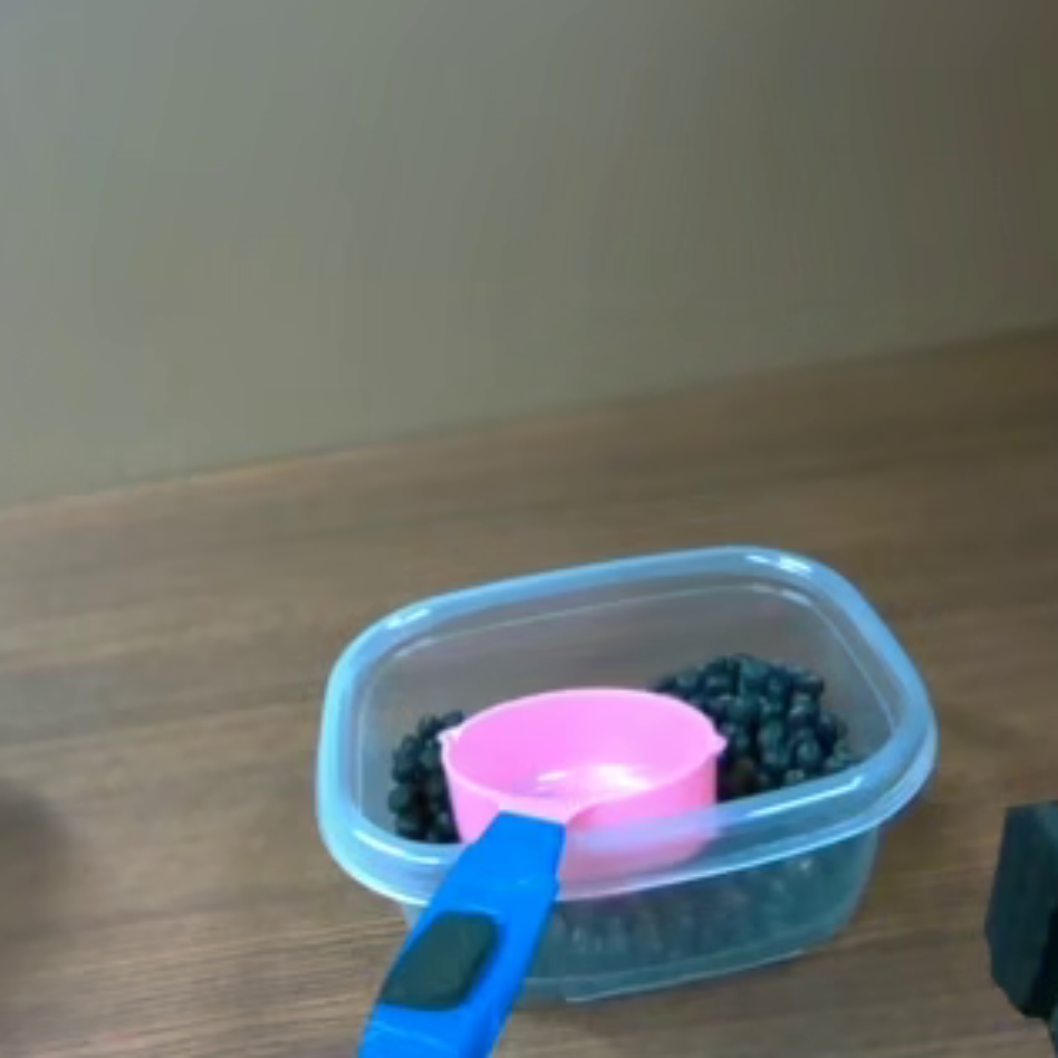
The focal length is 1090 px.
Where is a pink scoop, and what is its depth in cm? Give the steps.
Pixel: (584, 758)
Edge pixels: (447, 771), (724, 745)
Size in pixels = sqrt((724 - 447)^2 + (771 - 745)^2) = 278 px
Real size ≈ 7.5 cm
Depth = focal length * real size / size in pixels = 1090 * 7.5 / 278 = 29.4 cm
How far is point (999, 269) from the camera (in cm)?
63.8
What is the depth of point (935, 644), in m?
0.411
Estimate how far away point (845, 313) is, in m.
0.641
